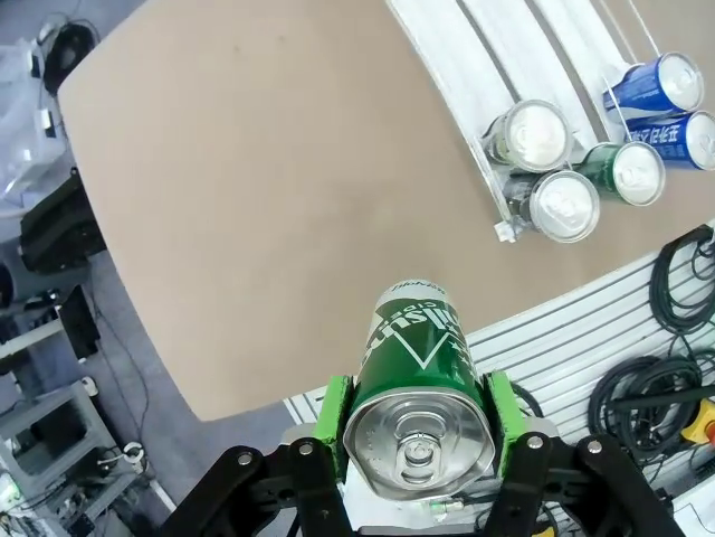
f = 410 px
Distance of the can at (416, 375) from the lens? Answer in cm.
12.1 centimeters.
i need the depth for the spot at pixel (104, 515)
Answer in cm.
176.3 centimeters.
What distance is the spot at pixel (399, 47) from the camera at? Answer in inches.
15.5 inches.
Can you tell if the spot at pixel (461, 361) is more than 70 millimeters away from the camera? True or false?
True.
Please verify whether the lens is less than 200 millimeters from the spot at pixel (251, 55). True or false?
False.
